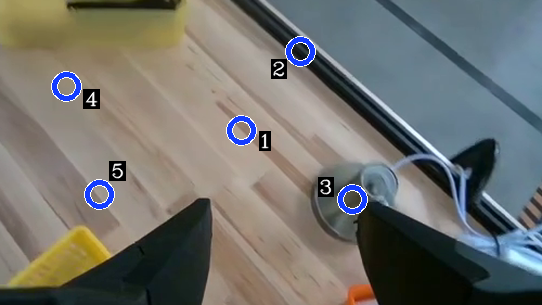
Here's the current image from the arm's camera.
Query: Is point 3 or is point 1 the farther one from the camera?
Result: Point 1.
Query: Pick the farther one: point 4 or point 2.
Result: Point 2.
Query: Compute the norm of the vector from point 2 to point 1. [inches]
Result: 6.3 inches.
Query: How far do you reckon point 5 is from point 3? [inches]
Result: 11.2 inches.
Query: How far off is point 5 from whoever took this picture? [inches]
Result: 15.2 inches.
